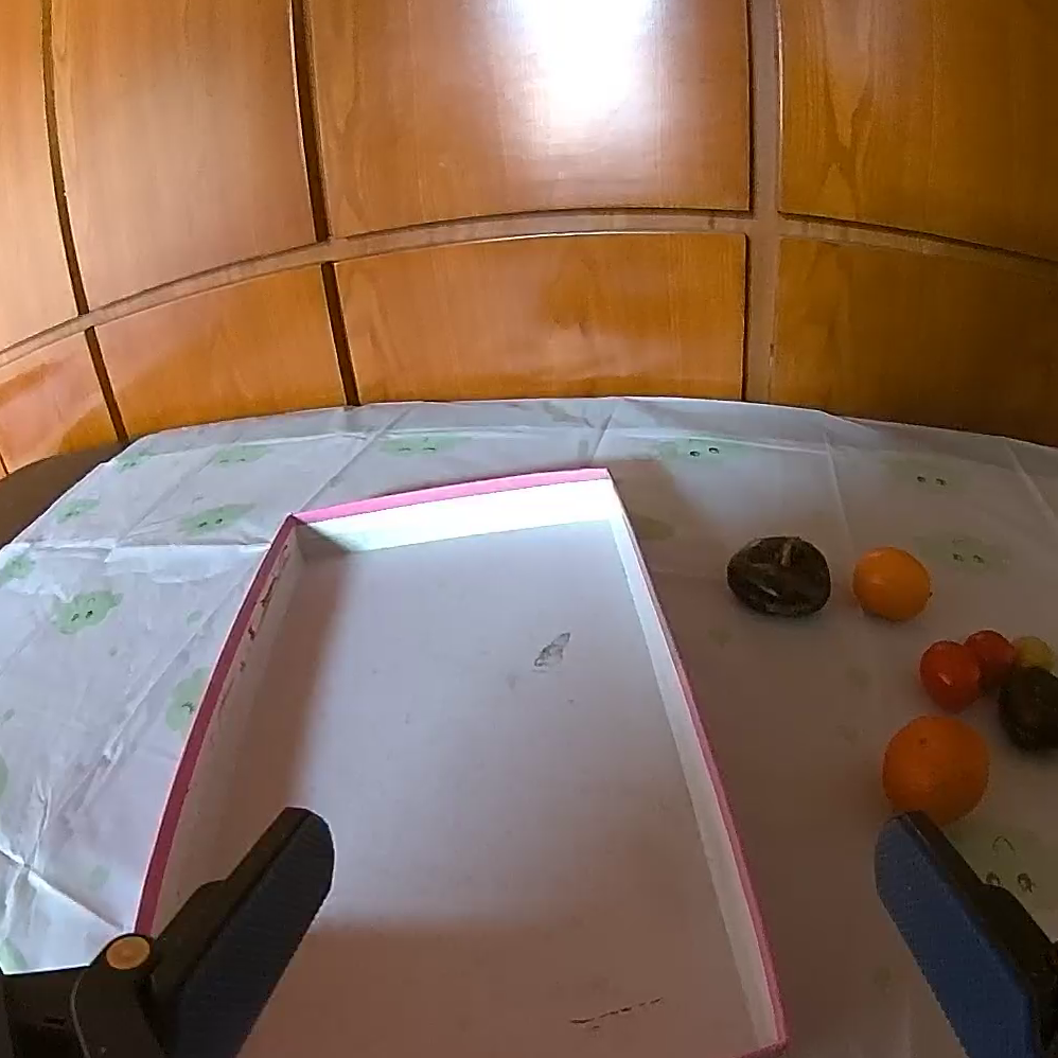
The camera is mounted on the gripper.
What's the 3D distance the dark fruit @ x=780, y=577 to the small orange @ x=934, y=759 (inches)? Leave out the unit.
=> 4.7
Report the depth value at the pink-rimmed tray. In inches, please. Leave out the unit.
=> 10.7
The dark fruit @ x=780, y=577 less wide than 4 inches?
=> yes
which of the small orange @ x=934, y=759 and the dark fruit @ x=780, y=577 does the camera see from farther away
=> dark fruit
